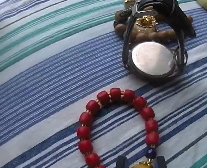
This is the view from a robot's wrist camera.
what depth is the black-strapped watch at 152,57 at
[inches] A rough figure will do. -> 6 in
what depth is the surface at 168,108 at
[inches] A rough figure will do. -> 6 in
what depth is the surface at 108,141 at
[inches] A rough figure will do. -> 5 in
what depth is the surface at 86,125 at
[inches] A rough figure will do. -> 5 in
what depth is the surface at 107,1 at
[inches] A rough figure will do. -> 8 in
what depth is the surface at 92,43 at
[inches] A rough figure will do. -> 7 in
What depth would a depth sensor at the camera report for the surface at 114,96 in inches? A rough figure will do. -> 6 in
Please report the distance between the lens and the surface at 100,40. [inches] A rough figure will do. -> 7 in
